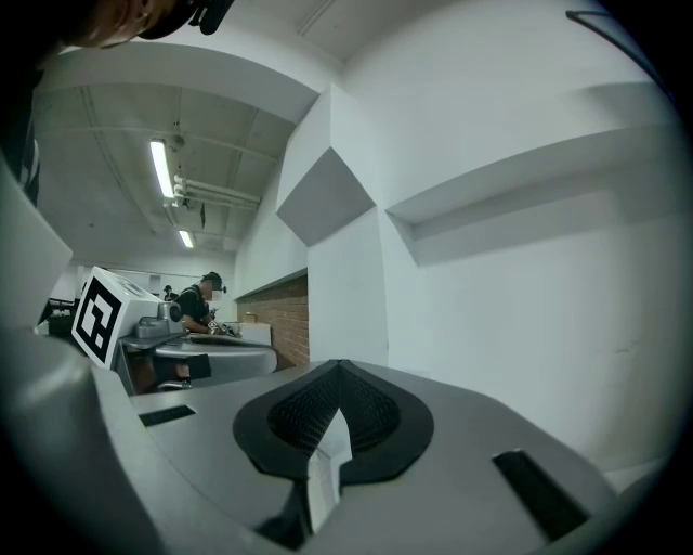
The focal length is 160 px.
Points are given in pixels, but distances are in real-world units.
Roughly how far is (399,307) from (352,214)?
1.013 feet

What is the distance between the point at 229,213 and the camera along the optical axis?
261.2 cm

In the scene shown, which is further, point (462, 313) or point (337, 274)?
point (337, 274)

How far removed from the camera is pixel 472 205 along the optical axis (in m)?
0.379

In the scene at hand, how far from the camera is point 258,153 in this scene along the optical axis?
1.574 metres

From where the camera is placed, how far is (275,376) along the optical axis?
79 millimetres

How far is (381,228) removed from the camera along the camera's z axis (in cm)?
42.2

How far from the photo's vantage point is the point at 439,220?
46.3 centimetres

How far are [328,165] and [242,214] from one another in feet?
10.354

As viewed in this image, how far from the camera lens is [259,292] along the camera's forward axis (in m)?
2.115

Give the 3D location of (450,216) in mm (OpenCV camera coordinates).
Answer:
(321, -187, 433)

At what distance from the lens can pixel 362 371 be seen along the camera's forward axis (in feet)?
0.289

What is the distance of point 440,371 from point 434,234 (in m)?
0.424

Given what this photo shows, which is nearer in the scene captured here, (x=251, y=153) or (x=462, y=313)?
(x=462, y=313)

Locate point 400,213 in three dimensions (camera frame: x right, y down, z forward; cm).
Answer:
(16.0, -19.1, 45.3)

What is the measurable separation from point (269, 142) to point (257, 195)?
2.921ft

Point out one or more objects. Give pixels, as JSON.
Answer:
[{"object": "person", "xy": [200, 301]}]

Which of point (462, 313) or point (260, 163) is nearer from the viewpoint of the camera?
point (462, 313)
